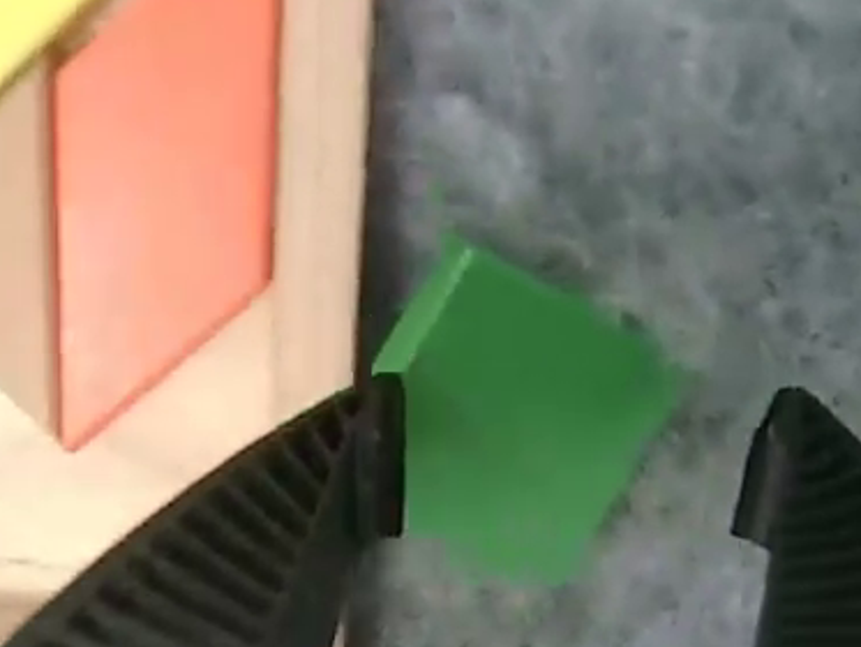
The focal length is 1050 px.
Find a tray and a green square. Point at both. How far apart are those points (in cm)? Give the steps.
Tray: pixel (328, 35), depth ≈ 12.3 cm
Green square: pixel (527, 405), depth ≈ 13.1 cm
Gap in the image plane ≈ 5.1 cm
Depth gap = 13.1 − 12.3 = 0.8 cm
Straight-line distance = √(gap in the image plane² + depth gap²) = √(5.1² + 0.8²) = 5.2 cm
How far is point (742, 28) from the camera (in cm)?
13.0
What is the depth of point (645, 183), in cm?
13.4
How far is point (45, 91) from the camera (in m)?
0.127
